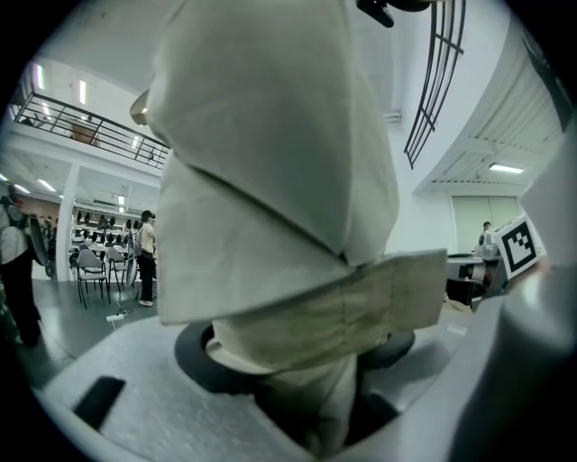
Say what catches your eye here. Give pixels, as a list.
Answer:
- umbrella (270,180)

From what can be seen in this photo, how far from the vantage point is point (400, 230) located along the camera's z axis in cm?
294.1

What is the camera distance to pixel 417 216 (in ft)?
9.12

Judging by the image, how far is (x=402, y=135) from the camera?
2.98 m
